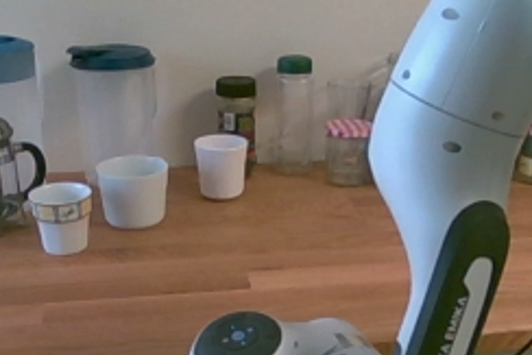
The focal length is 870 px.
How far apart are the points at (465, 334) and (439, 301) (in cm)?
3.8
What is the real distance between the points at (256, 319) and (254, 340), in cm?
2.7
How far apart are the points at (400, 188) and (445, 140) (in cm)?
4.6
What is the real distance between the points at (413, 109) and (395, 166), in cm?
4.4
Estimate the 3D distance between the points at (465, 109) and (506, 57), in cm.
4.1
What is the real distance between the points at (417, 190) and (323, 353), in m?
0.173
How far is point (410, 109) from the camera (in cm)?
59.3
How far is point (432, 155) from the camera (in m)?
0.599
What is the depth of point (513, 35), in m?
0.557
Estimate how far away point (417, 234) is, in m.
0.605
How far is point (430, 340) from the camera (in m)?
0.611
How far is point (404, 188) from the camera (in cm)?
61.2
